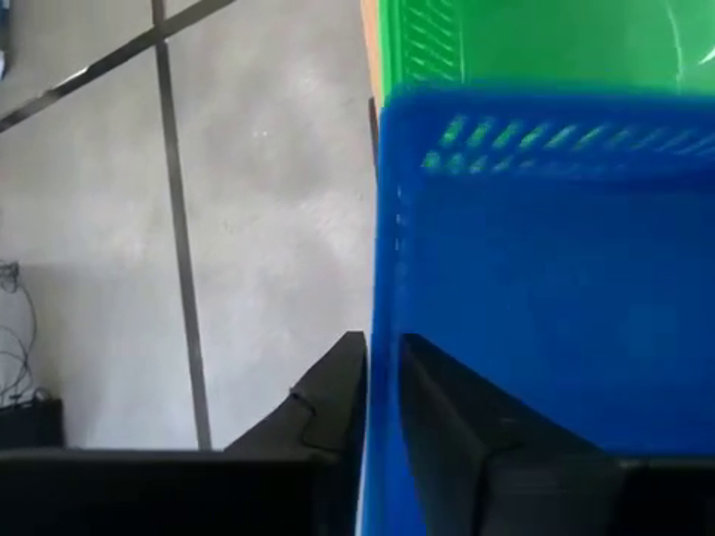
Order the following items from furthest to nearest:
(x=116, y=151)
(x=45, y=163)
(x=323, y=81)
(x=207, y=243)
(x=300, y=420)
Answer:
(x=45, y=163)
(x=116, y=151)
(x=207, y=243)
(x=323, y=81)
(x=300, y=420)

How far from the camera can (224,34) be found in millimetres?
1683

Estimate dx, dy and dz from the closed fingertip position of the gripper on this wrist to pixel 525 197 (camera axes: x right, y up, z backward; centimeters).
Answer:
(5.2, 4.5, -6.3)

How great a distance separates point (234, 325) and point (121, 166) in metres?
0.89

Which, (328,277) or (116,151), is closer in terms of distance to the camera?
(328,277)

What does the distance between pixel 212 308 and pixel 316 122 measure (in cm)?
76.6

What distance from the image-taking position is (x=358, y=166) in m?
1.43

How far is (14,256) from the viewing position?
2.44 metres

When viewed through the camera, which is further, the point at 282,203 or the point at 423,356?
the point at 282,203

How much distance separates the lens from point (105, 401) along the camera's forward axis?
209.5cm

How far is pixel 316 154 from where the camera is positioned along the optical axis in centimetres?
149.9

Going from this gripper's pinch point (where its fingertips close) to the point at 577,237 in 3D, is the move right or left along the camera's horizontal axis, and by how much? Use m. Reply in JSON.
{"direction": "right", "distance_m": 0.071}

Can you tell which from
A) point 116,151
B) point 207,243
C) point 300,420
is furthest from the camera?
point 116,151

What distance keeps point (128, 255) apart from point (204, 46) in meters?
0.88

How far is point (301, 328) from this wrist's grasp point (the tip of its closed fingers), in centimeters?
145.9

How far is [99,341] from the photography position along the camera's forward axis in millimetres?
2102

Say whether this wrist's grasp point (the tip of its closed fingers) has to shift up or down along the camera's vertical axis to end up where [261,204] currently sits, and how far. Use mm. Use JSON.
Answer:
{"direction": "up", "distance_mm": 232}

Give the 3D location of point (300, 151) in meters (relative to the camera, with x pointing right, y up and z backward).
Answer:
(-0.183, 0.371, -1.532)

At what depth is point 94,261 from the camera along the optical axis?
2.10m

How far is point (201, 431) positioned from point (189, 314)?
43.9 cm

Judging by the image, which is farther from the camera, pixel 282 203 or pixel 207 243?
pixel 207 243

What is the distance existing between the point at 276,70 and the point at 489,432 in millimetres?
1674

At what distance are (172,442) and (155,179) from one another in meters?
1.05

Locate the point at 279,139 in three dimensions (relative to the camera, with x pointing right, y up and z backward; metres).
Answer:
(-0.256, 0.421, -1.573)

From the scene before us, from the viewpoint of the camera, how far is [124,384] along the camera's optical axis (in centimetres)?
202.0

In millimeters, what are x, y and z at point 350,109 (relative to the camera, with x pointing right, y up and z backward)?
(-21, 471, -1437)

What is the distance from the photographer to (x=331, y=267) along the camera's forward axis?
148.3 centimetres
